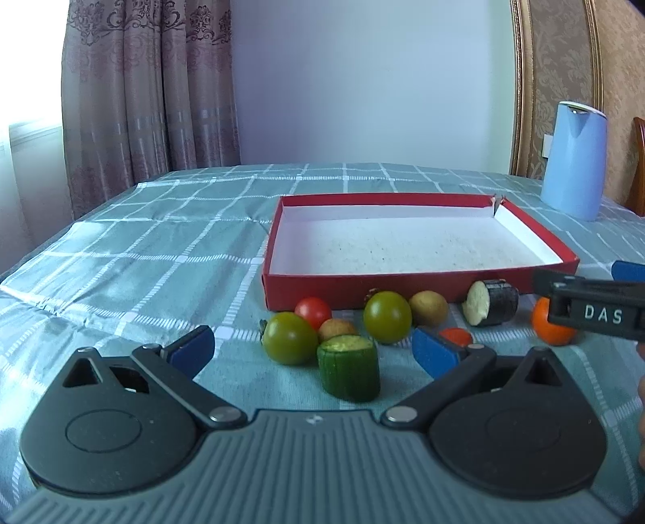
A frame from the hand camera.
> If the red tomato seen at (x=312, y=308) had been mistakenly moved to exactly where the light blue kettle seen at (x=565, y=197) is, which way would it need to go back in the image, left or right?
left
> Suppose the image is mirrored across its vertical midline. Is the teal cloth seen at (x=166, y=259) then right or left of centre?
right
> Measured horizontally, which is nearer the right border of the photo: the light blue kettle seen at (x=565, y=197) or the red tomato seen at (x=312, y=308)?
the light blue kettle
